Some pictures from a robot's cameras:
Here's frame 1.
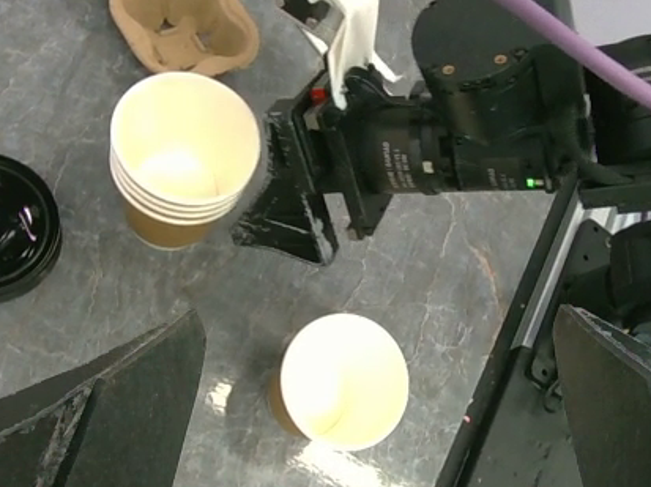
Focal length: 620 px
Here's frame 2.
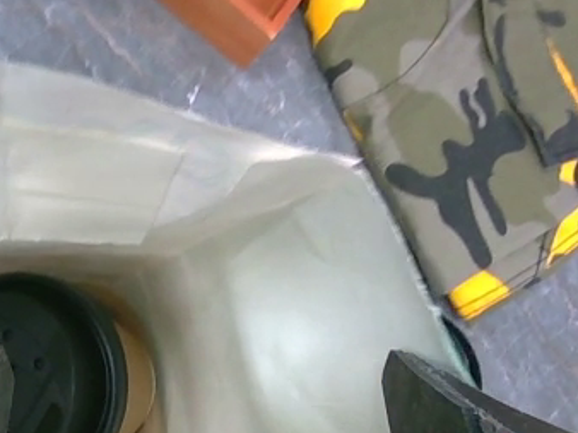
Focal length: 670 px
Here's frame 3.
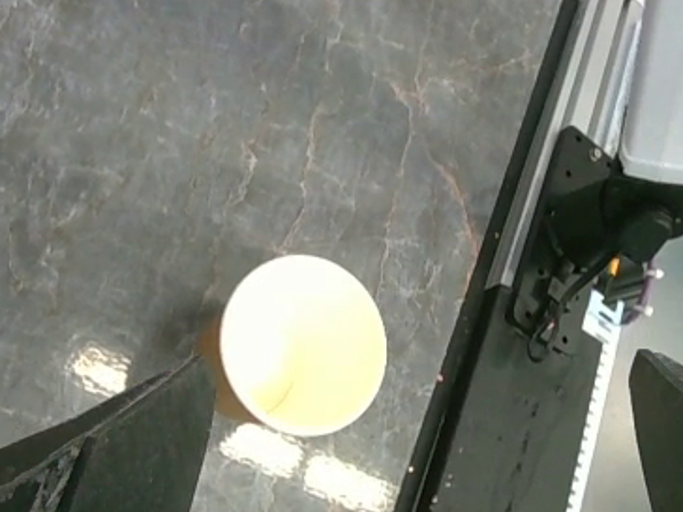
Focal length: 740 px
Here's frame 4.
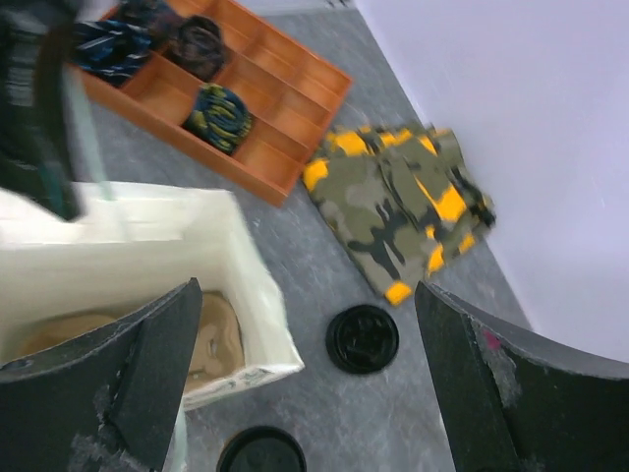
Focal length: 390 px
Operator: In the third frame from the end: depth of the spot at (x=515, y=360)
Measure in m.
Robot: roughly 0.501 m
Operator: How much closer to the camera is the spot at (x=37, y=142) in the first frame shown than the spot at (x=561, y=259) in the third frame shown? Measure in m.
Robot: 0.088 m
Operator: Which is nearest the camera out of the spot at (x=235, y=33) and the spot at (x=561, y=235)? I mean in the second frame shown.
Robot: the spot at (x=235, y=33)
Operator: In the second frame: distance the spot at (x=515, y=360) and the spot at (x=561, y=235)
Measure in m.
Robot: roughly 0.095 m
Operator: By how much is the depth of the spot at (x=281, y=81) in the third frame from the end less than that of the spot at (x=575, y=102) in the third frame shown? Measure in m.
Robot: 0.193 m
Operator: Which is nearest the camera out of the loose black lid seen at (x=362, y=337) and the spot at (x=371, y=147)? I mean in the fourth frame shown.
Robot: the loose black lid seen at (x=362, y=337)
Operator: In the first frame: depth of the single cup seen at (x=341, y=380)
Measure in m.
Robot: roughly 0.487 m
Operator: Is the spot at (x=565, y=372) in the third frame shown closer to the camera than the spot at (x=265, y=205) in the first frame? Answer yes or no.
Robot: no
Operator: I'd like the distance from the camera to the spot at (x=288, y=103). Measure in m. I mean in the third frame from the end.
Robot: roughly 0.458 m
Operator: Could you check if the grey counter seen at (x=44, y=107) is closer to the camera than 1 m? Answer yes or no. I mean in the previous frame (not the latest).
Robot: yes
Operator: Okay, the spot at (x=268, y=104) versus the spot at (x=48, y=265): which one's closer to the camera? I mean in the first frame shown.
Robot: the spot at (x=48, y=265)
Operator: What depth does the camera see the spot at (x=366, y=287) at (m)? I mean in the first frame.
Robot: roughly 0.534 m
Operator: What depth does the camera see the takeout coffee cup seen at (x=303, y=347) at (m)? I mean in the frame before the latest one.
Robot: roughly 0.441 m
